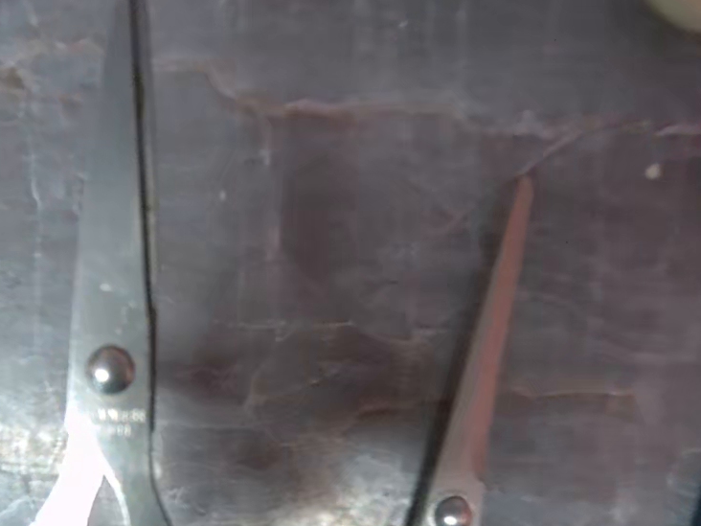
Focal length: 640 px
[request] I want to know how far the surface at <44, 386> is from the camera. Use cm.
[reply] 12.0 centimeters
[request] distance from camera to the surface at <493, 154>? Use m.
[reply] 0.129 meters
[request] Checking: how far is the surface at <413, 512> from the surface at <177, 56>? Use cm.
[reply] 9.6 centimeters
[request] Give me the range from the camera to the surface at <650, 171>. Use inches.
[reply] 5.2 inches
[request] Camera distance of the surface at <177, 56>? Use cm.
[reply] 12.0 centimeters
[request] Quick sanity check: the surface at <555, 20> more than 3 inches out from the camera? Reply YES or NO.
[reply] YES
